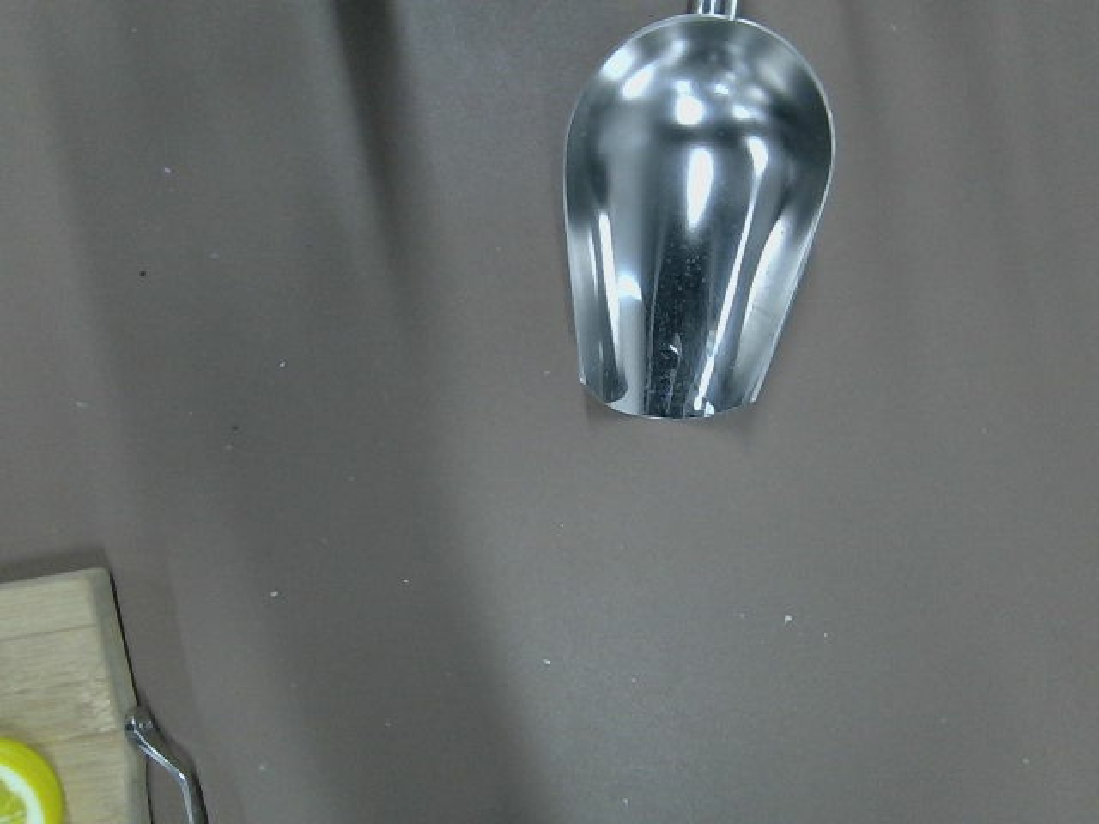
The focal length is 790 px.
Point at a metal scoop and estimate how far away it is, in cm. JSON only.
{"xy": [699, 150], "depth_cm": 29.3}
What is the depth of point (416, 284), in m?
0.33
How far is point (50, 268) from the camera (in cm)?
32.7
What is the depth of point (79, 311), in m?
0.33
